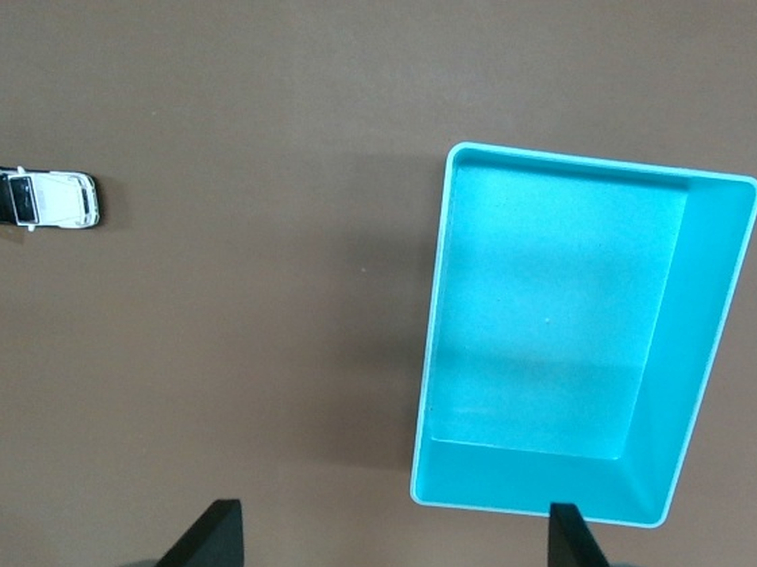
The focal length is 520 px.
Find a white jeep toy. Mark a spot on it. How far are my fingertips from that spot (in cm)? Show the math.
Where the fingertips would meet: pixel (400, 516), depth ≈ 16.4 cm
White jeep toy: pixel (50, 199), depth ≈ 47.0 cm
Ahead = object depth − fingertip depth = 47.0 − 16.4 = 30.6 cm
Right of the fingertips ≈ -33.9 cm
Down from the fingertips ≈ -17.5 cm
Distance = √(ahead² + right² + down²) = √(30.6² + (-33.9)² + (-17.5)²) = 48.9 cm
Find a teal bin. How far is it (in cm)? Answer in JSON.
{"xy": [713, 336], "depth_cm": 43.0}
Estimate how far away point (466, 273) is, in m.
0.52
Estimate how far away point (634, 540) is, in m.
0.61
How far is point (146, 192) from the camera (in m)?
0.50
